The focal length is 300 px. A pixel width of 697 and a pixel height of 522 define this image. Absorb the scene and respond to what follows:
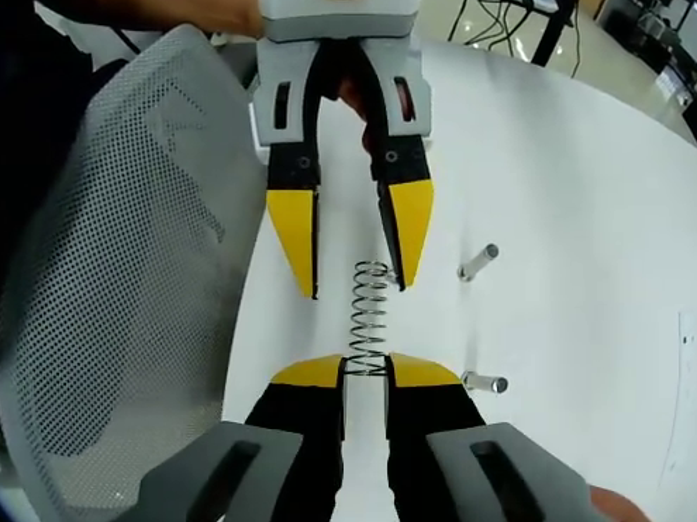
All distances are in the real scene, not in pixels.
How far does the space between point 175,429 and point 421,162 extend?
30.9cm

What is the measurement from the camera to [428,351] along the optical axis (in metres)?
0.23

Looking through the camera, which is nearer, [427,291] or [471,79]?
[427,291]

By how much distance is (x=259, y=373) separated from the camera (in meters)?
0.23

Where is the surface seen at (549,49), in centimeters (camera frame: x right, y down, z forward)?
(43.4, -43.5, 40.3)

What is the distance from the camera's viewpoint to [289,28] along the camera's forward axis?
0.10 m

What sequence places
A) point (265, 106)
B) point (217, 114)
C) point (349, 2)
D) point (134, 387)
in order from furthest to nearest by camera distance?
point (217, 114) > point (134, 387) > point (265, 106) > point (349, 2)

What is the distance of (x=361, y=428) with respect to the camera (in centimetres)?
21.2

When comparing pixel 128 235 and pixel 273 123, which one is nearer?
pixel 273 123

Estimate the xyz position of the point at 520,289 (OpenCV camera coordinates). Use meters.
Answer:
(0.161, 0.030, 0.247)

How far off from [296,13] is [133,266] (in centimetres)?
20.6

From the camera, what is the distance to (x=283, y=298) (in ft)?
0.82

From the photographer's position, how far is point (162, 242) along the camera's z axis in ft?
0.70

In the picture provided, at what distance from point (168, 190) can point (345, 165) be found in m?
0.17

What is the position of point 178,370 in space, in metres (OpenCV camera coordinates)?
(-0.157, 0.106, 0.231)

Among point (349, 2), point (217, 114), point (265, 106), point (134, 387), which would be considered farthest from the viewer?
point (217, 114)

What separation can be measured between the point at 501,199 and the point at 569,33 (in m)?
3.31

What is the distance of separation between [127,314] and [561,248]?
40.8 cm

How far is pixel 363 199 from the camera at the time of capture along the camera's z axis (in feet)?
0.92

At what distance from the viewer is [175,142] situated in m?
0.20

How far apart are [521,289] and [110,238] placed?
348mm

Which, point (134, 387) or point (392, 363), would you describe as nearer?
point (392, 363)

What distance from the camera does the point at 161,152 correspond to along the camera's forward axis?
0.19 m
